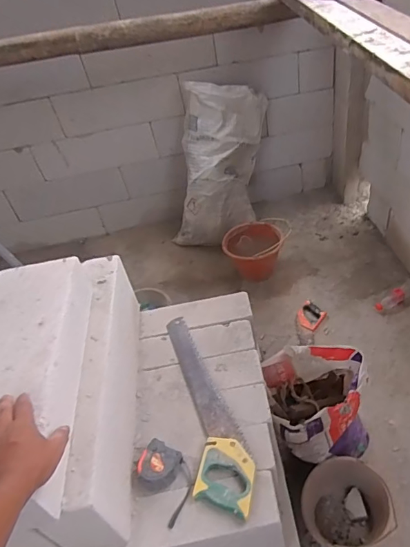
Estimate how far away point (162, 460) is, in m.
0.819
